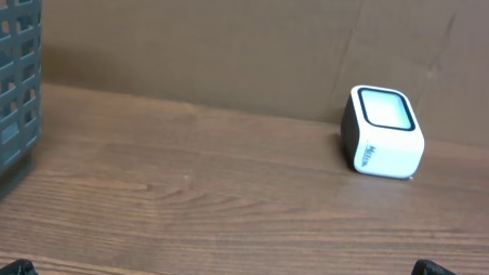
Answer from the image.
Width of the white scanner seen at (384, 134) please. approximately 11.6 centimetres
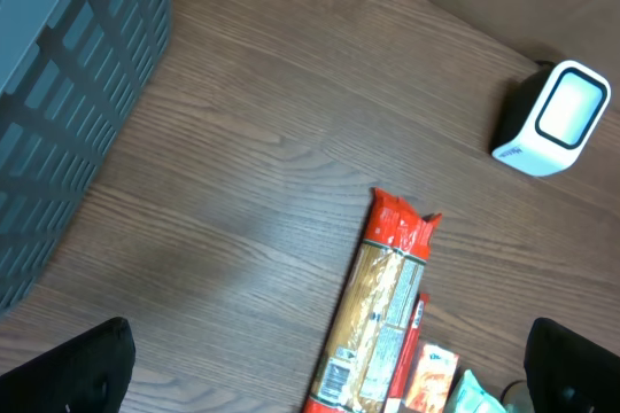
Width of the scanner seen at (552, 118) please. approximately 11.4 centimetres
